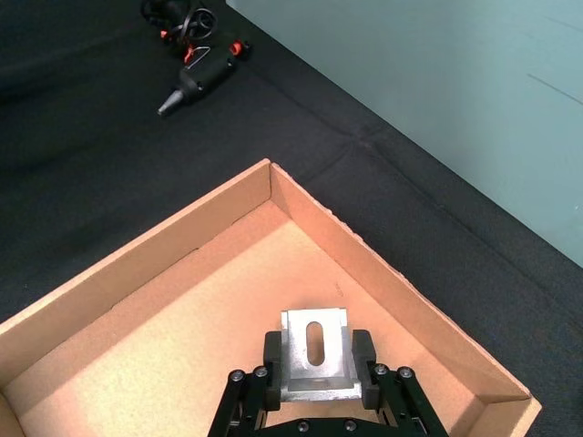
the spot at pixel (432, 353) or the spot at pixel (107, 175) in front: The spot at pixel (432, 353).
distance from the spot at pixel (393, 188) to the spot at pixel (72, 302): 0.228 m.
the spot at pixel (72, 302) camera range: 0.193 m.
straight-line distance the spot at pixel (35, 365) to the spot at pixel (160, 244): 0.095 m.
